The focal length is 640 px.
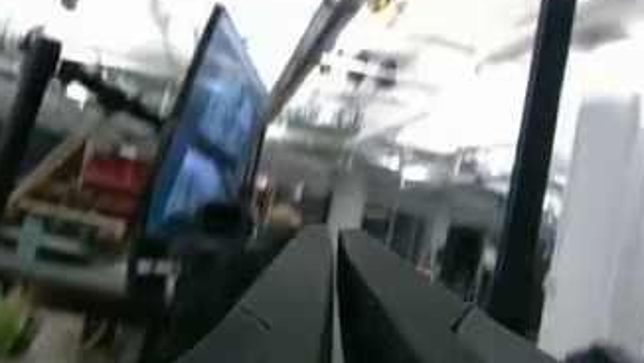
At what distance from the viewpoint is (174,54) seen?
4371 mm

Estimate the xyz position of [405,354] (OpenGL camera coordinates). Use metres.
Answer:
(0.009, -0.018, -0.070)

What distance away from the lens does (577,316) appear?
3.388m

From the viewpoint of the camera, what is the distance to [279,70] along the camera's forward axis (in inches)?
174.15

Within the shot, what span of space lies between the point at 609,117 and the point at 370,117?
1565 millimetres

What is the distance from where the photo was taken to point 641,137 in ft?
10.999

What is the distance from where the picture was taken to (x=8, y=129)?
39.79 inches

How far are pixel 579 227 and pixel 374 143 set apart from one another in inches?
59.27

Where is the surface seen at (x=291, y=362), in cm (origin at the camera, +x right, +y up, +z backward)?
(-0.3, -1.7, -6.3)

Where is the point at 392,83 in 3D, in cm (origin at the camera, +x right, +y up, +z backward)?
(47.7, 68.6, -446.7)

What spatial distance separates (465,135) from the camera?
4.501 m

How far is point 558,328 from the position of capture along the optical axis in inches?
134.75

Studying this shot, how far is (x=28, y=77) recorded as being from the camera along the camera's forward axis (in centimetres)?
102.5

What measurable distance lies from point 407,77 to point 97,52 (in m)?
2.141

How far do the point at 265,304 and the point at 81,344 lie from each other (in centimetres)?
82.2

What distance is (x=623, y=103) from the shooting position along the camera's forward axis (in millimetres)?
3385
